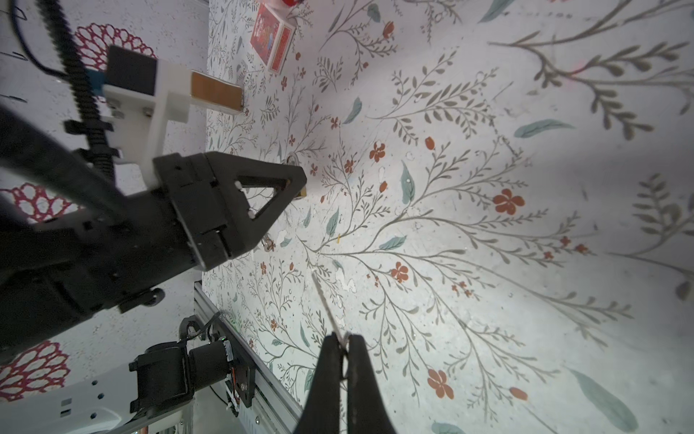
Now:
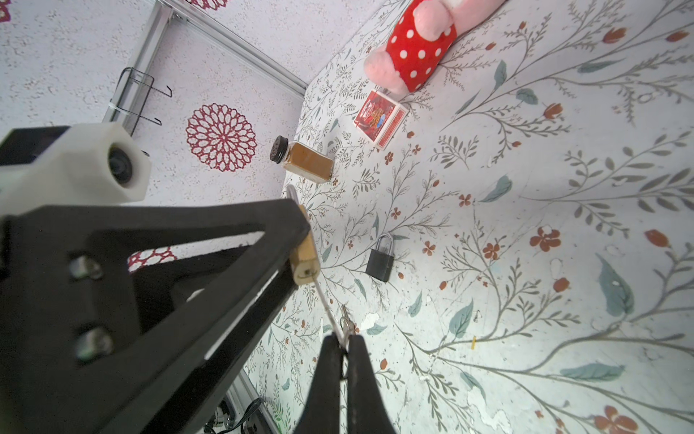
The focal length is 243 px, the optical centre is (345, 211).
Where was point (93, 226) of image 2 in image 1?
moved
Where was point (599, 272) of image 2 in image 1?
[401, 173]
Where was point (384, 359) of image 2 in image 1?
[291, 263]
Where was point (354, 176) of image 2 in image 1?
[260, 105]
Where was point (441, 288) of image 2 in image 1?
[321, 201]
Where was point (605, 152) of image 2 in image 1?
[413, 71]
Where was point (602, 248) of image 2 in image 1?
[404, 155]
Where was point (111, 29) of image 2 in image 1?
out of view
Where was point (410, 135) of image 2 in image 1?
[298, 56]
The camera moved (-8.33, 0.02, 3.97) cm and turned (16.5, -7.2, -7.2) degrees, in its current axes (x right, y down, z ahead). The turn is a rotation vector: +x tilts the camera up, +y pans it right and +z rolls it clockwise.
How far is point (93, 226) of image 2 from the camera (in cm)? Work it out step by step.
Match in image 1: it moved, so can't triangulate
Estimated depth: about 7.3 cm
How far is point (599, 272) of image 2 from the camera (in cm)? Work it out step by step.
Match in image 1: (401, 173)
Lens distortion: small
With the camera's turn undone = (401, 173) rotated by (-16.5, 7.2, 7.2) degrees = (435, 253)
Shift in x = 435 - 599 = -164 px
Pixels from centre = 435 - 345 = 90 px
Depth = (focal length * move right - pixels from centre * move ahead) / shift = (243 * (-8.33) - 90 * 3.97) / (-164) = (-2024.19 - 357.3) / (-164) = -2381.49 / (-164) = 14.5 cm
